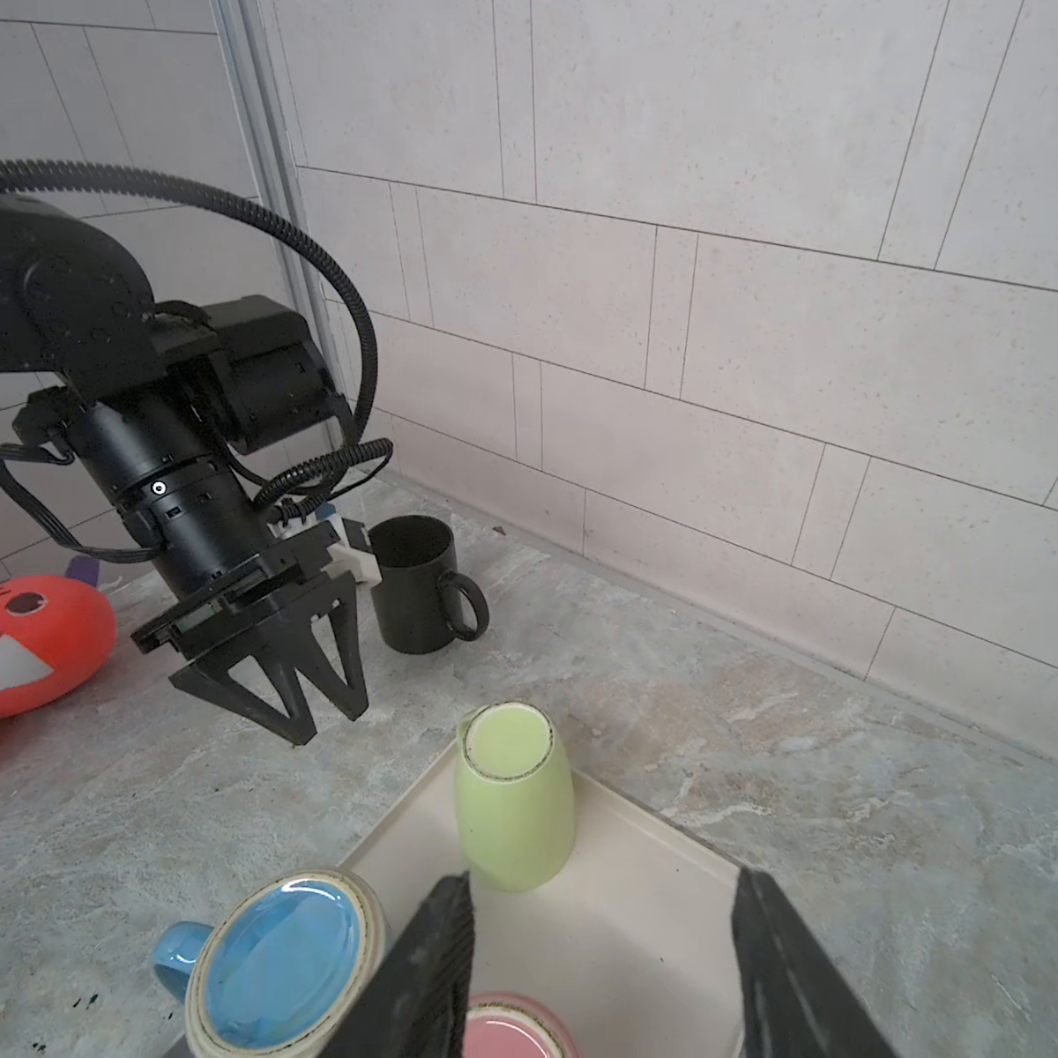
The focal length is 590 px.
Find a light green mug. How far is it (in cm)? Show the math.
Location: (511, 758)
Opposite edges: (509, 702), (519, 891)
Apparent span = sqrt((519 - 509)^2 + (891 - 702)^2) = 189 px
True span ≈ 12.5 cm
Distance from the camera = focal length * true span / apparent span = 590 * 12.5 / 189 = 39.0 cm
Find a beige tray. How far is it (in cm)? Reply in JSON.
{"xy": [611, 942], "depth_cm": 39.2}
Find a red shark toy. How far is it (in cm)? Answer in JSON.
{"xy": [18, 644], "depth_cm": 46.0}
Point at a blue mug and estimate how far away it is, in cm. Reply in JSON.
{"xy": [271, 975], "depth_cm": 26.8}
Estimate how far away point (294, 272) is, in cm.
72.6
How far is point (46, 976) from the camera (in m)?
0.365
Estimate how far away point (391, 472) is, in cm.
84.3
